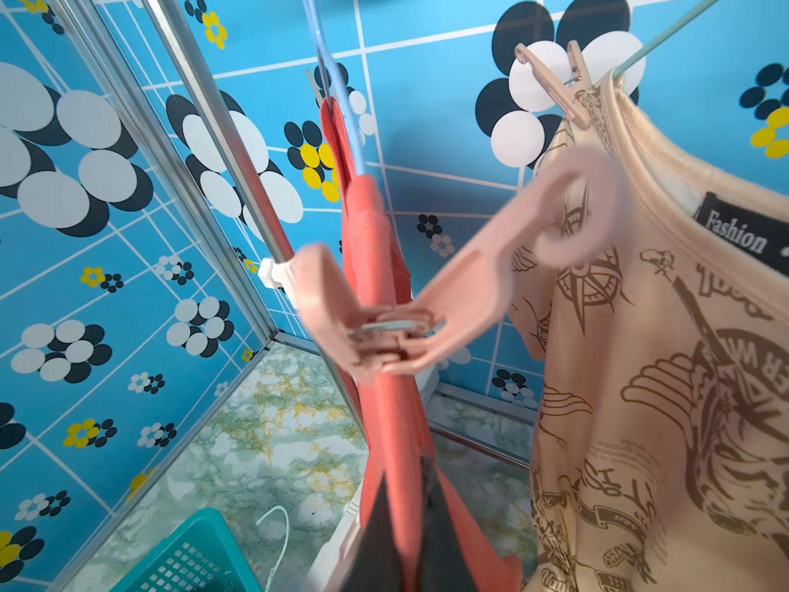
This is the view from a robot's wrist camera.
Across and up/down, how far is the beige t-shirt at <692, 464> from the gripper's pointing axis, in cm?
Right 15.0 cm and down 6.4 cm
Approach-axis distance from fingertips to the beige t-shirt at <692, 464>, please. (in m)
~0.053 m
